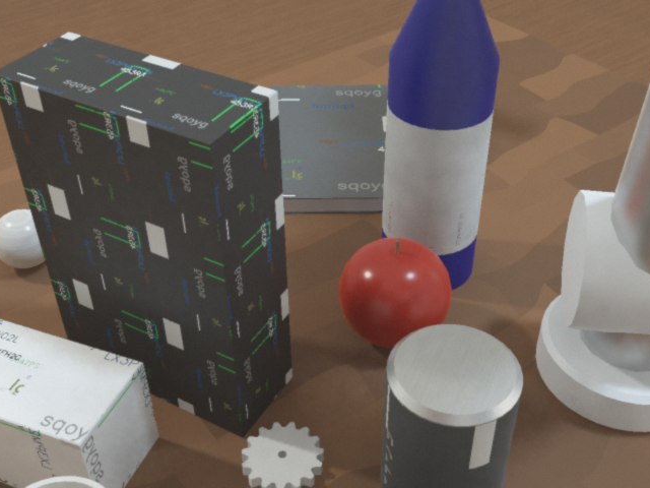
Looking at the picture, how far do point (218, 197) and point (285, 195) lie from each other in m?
0.307

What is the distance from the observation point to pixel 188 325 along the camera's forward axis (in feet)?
1.669

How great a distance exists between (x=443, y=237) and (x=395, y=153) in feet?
0.250

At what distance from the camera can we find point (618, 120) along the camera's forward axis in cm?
86.5

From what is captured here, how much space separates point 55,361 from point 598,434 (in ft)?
1.156

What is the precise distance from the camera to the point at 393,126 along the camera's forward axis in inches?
23.14

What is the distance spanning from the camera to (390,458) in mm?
475

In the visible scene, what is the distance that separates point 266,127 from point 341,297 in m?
0.180

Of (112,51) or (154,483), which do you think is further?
(154,483)

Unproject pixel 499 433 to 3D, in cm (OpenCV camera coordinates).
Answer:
(9.2, 10.0, 43.9)

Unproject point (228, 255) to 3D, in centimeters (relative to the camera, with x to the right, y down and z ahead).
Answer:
(-5.3, 0.6, 45.8)

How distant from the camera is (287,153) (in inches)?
31.13

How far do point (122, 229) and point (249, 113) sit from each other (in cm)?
11.3

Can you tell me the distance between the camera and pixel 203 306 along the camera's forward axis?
48.9 centimetres

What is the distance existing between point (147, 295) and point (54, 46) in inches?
6.20

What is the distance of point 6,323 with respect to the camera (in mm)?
535

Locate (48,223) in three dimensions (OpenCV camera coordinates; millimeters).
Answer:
(-174, -13, 525)

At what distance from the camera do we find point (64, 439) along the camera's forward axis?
0.463 meters

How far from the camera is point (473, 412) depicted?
1.398ft
